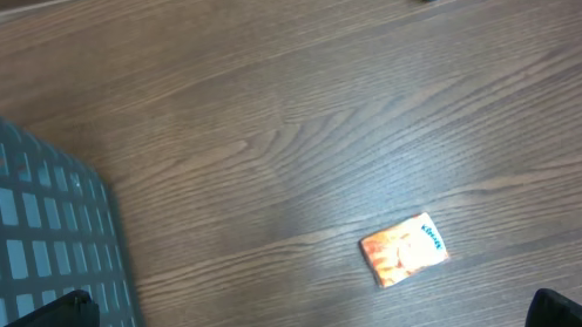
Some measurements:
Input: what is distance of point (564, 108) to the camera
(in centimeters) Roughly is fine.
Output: roughly 41 cm
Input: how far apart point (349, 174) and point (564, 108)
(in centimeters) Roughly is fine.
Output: roughly 25 cm
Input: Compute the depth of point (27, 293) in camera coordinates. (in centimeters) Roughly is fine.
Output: roughly 24 cm
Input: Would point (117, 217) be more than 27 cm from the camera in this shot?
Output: yes
